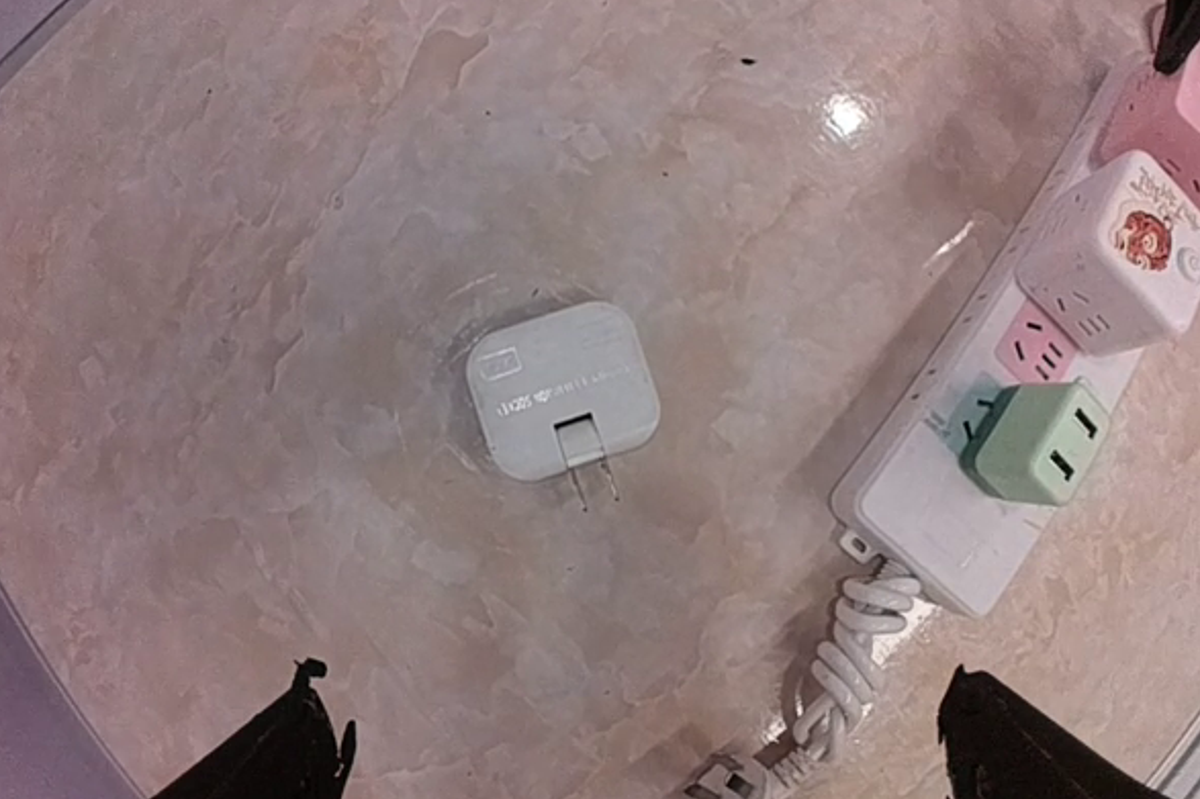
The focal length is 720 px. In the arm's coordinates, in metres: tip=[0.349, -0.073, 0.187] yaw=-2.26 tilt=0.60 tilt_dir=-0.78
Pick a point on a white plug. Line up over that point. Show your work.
White plug: pixel (1121, 258)
Where the gripper would land: (607, 570)
Offset right in the picture ≈ 0.176 m
Offset up in the picture ≈ 0.101 m
Picture right, in the arm's axes = (cos(yaw), sin(yaw)) = (cos(-2.26), sin(-2.26)) = (-0.636, -0.772)
Picture up, in the arm's axes = (-sin(yaw), cos(yaw)) = (0.772, -0.636)
Move = offset right × picture right + offset up × picture up = 0.176 × (-0.636, -0.772) + 0.101 × (0.772, -0.636) = (-0.034, -0.200) m
Target = tip + move = (0.349, -0.073) + (-0.034, -0.200) = (0.315, -0.273) m
Distance to move = √((-0.034)² + (-0.200)²) = 0.203 m
Lined up before the move (within 0.02 m)? 0.203 ≥ 0.02, so no
